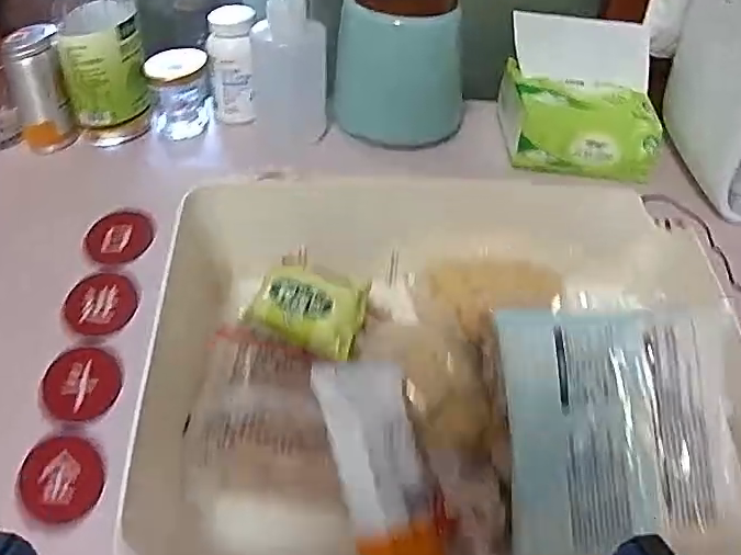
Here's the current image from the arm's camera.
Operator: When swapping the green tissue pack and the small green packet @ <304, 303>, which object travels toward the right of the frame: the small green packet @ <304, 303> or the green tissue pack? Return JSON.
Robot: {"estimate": "the small green packet"}
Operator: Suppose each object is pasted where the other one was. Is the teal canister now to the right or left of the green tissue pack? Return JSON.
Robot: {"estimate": "right"}
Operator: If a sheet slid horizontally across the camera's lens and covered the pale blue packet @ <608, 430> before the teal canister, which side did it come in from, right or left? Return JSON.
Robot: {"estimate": "right"}
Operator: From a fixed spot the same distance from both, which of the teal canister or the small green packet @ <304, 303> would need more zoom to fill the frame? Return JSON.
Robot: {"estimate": "the small green packet"}
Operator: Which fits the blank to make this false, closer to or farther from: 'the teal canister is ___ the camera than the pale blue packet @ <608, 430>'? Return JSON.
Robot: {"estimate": "closer to"}
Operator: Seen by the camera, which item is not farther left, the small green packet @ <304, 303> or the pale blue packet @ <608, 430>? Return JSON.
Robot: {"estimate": "the pale blue packet"}
